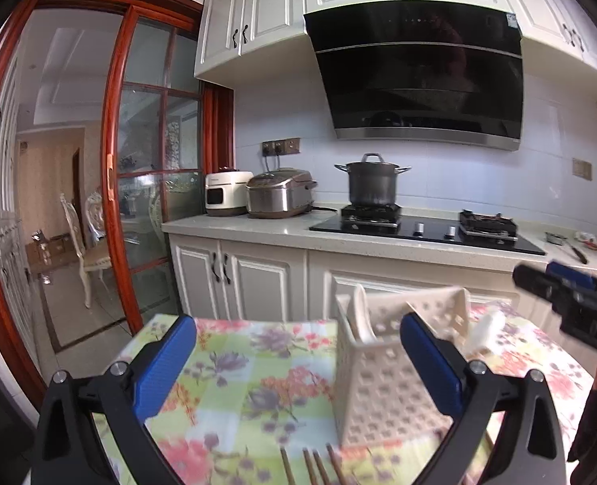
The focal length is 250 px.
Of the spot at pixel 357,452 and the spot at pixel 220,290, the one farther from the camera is the spot at pixel 220,290.
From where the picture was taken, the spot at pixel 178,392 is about 26.1 centimeters away.
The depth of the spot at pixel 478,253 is 51.5 centimeters.
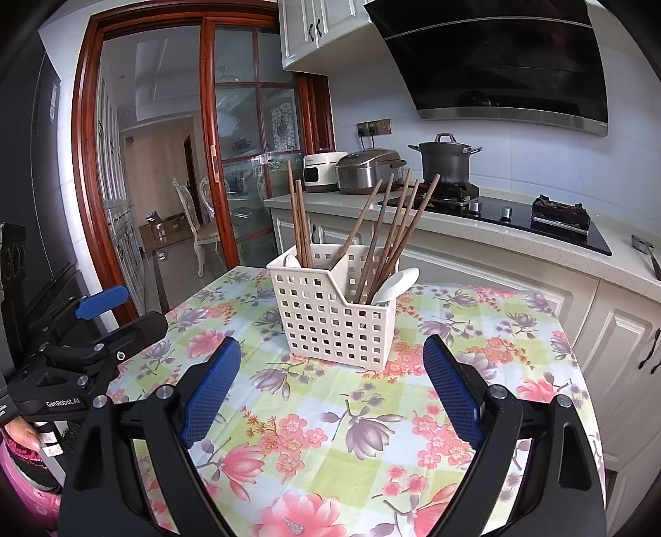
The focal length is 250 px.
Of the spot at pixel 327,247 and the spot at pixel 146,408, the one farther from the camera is the spot at pixel 327,247.
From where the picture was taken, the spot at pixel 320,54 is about 102.1 centimeters away.
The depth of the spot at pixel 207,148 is 118.9 centimeters.
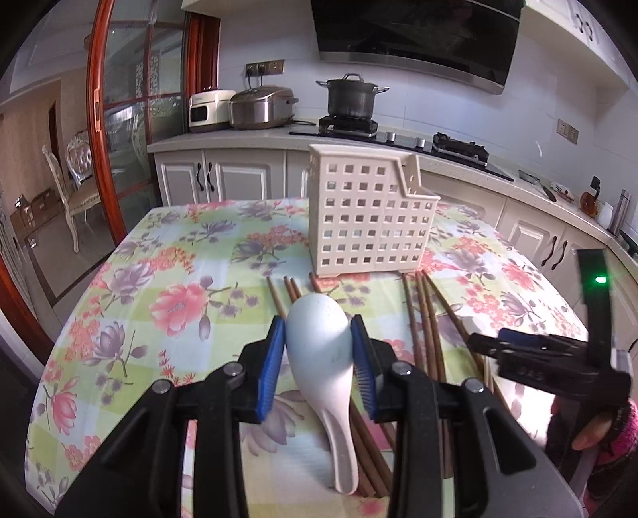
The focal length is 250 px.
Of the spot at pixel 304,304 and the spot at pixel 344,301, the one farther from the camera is the spot at pixel 344,301.
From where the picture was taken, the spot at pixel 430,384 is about 6.8 centimeters away.
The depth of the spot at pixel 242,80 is 114.7 centimeters.
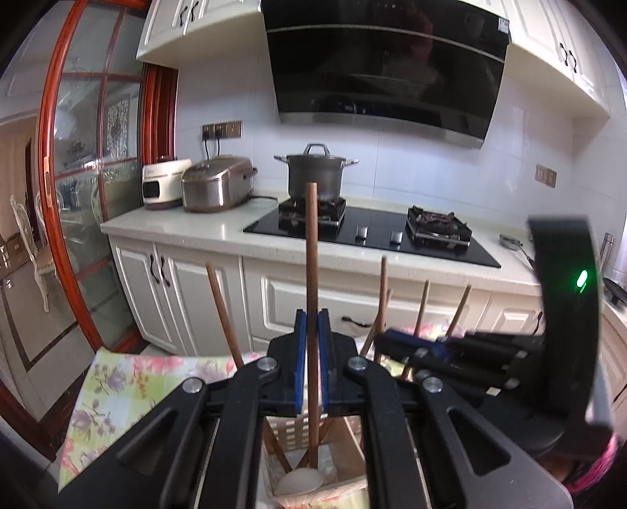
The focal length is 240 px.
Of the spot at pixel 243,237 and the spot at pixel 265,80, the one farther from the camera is the spot at pixel 265,80.
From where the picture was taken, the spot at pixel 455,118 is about 73.0 centimeters away.
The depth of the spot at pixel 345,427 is 16.9 centimeters.
